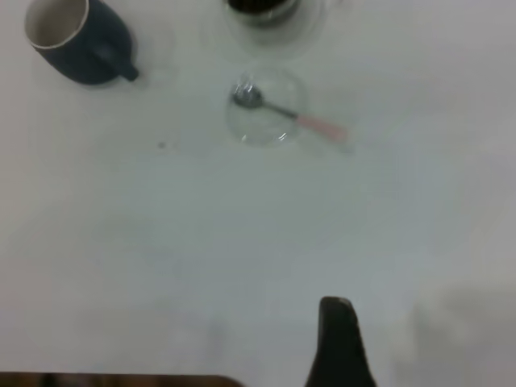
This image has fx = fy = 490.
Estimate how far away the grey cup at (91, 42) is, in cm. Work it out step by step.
Physical size ≈ 10.8 cm
Endpoints: (29, 42), (132, 42)
Size in pixels = 132 − 29 = 103 px
Depth = focal length × physical size / size in pixels = 490 × 10.8 / 103 = 51.4 cm
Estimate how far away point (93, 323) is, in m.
0.524
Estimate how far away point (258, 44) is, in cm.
53.9
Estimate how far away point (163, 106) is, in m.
0.555
